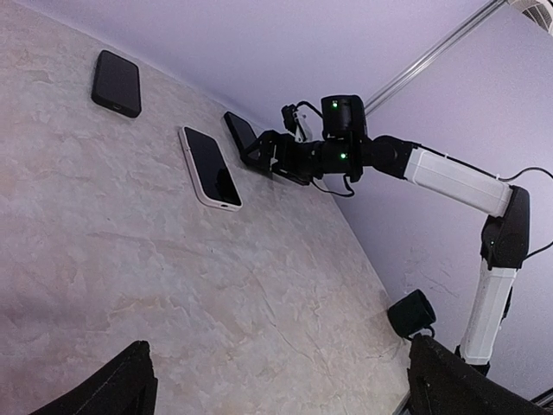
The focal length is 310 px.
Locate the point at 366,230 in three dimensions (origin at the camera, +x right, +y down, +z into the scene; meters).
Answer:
(0.265, 0.067, 0.883)

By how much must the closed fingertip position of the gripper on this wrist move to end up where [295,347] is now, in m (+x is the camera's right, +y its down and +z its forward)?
(0.020, 0.116, 0.246)

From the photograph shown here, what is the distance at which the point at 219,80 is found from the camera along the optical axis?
2.163 ft

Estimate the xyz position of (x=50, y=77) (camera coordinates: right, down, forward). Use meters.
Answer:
(-0.283, -0.163, 0.283)

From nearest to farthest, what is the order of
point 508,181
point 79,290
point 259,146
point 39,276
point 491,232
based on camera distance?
point 39,276 → point 79,290 → point 491,232 → point 259,146 → point 508,181

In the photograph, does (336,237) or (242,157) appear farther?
(336,237)

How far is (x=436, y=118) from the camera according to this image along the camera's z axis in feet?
2.649

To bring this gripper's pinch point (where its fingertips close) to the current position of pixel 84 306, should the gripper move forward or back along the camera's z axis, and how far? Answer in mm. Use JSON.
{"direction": "forward", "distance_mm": 91}

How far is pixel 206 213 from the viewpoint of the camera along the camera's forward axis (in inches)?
14.95

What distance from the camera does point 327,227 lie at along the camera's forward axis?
0.689 m

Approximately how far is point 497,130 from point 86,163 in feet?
3.069

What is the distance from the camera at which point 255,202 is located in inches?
19.56

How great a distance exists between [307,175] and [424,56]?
2.224 feet

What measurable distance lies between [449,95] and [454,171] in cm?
54.7

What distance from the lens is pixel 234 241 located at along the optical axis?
0.386 meters

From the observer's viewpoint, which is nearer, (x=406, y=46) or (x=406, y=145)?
(x=406, y=145)

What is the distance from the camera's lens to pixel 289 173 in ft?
1.720

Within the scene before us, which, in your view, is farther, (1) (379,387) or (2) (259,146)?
(2) (259,146)

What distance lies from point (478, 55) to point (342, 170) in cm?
73.1

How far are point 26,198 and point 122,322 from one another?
5.09 inches

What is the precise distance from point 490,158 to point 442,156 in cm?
43.4

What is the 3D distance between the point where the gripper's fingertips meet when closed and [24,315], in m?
0.177

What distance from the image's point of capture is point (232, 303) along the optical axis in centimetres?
31.1

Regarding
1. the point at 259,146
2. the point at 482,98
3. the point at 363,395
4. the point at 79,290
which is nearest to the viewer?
the point at 79,290

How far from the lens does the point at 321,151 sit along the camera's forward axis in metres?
0.494

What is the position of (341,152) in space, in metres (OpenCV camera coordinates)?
(0.102, -0.088, 0.473)

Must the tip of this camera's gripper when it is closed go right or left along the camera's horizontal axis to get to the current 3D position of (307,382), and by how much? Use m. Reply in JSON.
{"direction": "right", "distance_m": 0.033}
